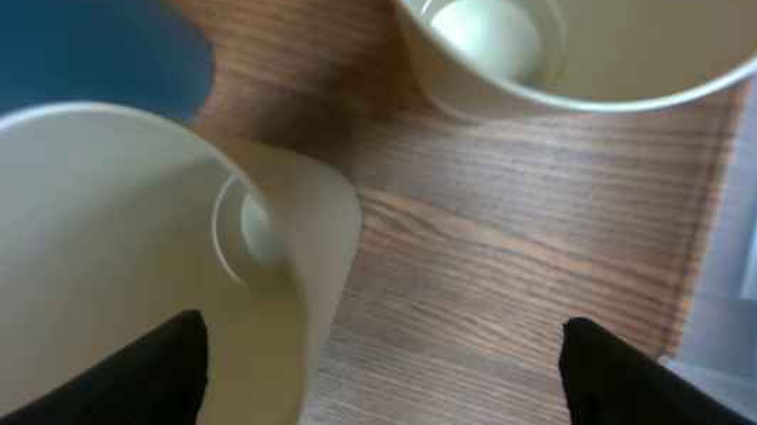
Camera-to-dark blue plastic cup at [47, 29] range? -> Approx. 0.133 metres
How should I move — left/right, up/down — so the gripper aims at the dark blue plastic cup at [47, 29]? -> Left: 0.099 metres, then up: 0.051 metres
